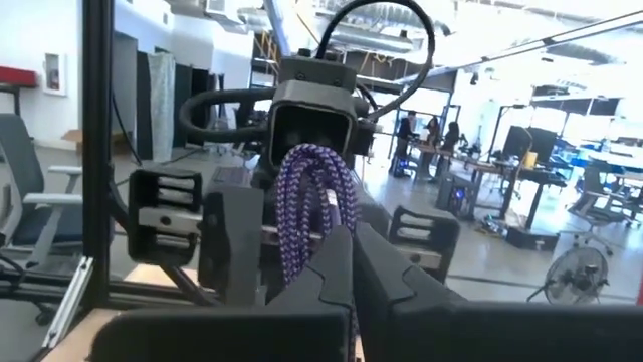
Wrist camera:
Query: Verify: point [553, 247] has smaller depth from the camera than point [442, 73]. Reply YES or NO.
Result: YES
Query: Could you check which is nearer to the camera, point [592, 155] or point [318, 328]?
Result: point [318, 328]
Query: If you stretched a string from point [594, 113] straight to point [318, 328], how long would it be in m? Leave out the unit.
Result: 5.95
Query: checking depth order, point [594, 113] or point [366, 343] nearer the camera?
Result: point [366, 343]
